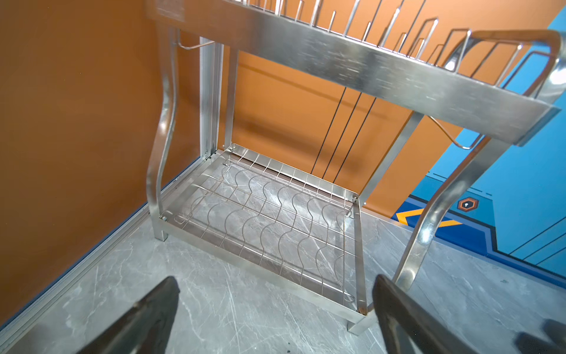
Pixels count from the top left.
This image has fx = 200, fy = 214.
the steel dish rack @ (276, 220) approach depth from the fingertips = 315 mm
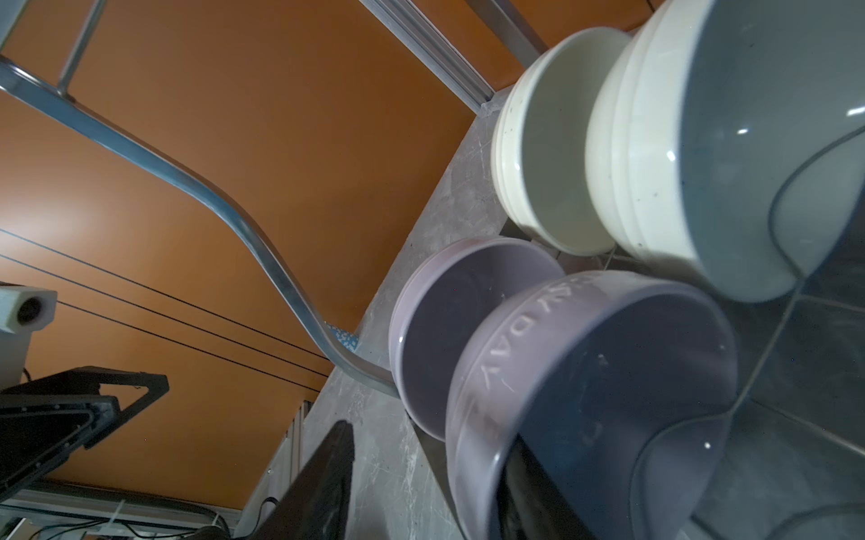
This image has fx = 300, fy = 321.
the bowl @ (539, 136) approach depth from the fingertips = 105 mm
